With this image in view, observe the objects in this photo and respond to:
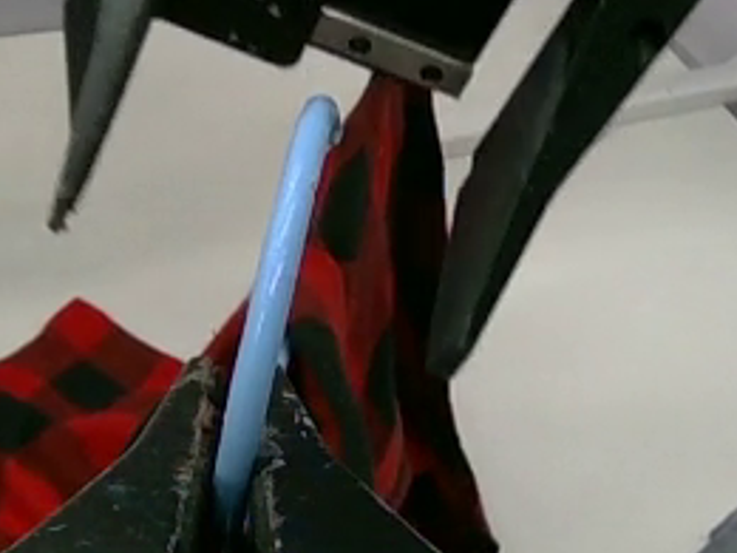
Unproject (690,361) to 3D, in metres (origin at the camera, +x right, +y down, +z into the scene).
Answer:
(0.210, 0.055, 0.758)

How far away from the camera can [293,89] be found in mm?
873

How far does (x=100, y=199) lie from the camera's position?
75.1cm

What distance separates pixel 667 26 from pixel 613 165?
0.661m

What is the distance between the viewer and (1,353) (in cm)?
64.9

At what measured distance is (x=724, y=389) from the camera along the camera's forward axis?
2.456ft

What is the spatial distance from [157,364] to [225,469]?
566 millimetres

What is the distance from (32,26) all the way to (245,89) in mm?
219

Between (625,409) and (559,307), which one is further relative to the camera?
(559,307)

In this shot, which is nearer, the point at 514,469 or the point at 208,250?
the point at 514,469

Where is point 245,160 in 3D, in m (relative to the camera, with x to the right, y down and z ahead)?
(-0.091, -0.085, 0.806)

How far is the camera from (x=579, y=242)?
0.817 metres

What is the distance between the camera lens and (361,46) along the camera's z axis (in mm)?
285

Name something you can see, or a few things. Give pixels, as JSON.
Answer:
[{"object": "hanger wire", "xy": [273, 250]}]

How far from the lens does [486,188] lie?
0.841 feet

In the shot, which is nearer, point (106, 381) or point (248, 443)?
point (248, 443)

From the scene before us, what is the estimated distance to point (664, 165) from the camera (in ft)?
2.945

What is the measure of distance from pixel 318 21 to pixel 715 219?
2.136 feet
